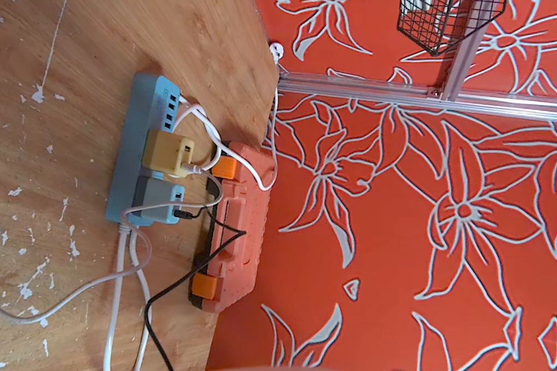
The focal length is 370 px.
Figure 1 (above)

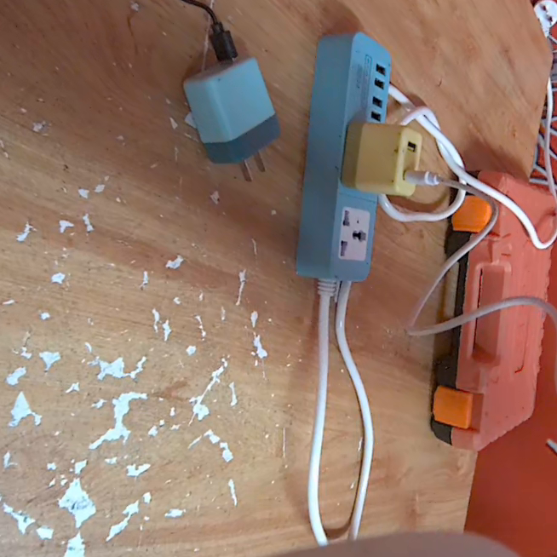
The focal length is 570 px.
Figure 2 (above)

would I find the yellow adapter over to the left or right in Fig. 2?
right

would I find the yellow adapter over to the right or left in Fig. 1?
left

